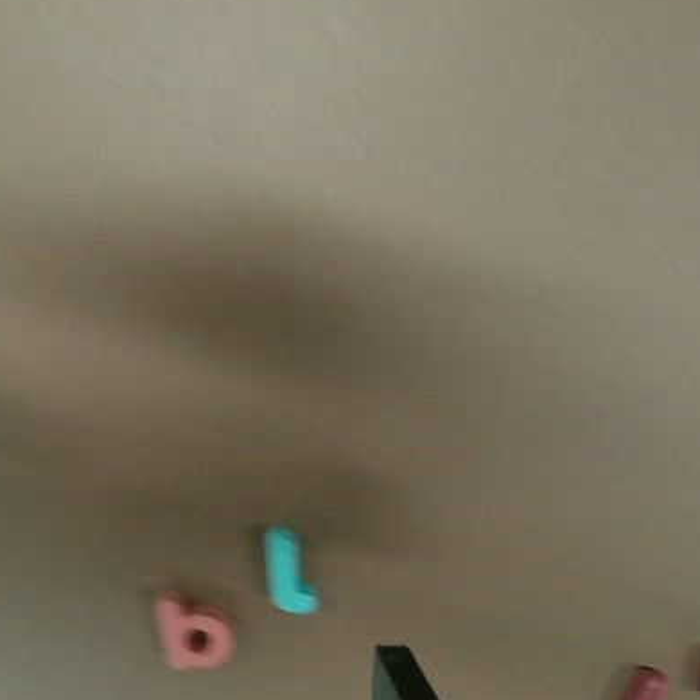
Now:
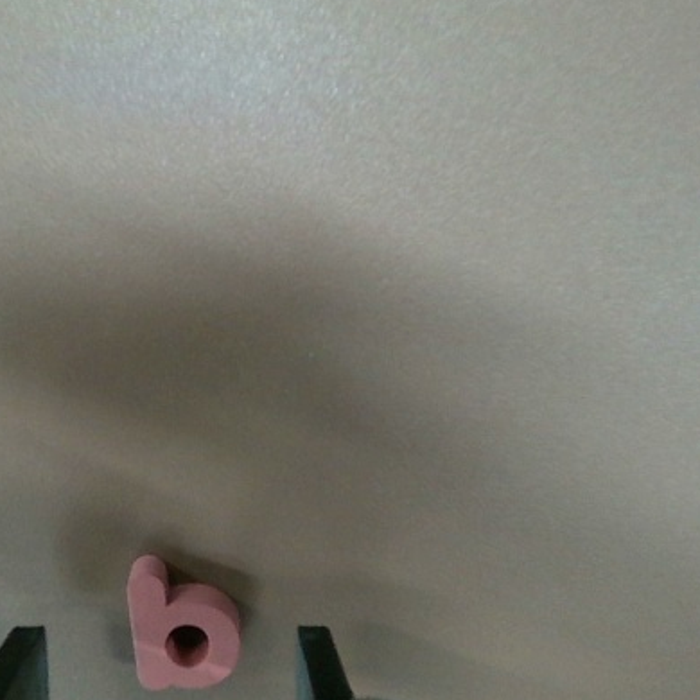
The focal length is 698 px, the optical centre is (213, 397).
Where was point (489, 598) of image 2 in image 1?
[390, 601]
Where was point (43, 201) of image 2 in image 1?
[86, 396]
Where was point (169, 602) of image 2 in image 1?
[186, 615]
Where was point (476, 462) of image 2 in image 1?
[367, 519]
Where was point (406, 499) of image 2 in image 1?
[326, 545]
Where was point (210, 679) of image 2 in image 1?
[216, 661]
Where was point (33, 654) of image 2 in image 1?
on the gripper
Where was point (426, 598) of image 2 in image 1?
[349, 604]
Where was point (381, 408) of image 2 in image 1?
[301, 492]
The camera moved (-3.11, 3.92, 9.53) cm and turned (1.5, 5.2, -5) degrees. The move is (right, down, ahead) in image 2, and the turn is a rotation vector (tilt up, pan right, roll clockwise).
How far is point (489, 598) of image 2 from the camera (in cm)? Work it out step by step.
Match in image 1: (390, 601)
Lens distortion: small
Without the rotation = (390, 601) rotated by (-1.5, -5.2, 5) degrees = (306, 629)
Parallax in x = 306 − 489 = -183 px
Pixels from centre = 306 − 213 = 93 px
Depth = (focal length × move right − pixels from centre × move ahead) ÷ parallax = (698 × (-3.11) − 93 × 9.53) ÷ (-183) = (-2170.78 − 886.29) ÷ (-183) = -3057.07 ÷ (-183) = 16.7 cm
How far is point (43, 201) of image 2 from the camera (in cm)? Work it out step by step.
Match in image 1: (86, 396)
Lens distortion: small
Without the rotation = (86, 396) rotated by (-1.5, -5.2, 5) degrees = (19, 400)
Parallax in y = 400 − 201 = 199 px
Pixels from centre = 400 − 397 = 3 px
Depth = (focal length × move down − pixels from centre × move ahead) ÷ parallax = (698 × 3.92 − 3 × 9.53) ÷ 199 = (2736.16 − 28.59) ÷ 199 = 2707.57 ÷ 199 = 13.6 cm
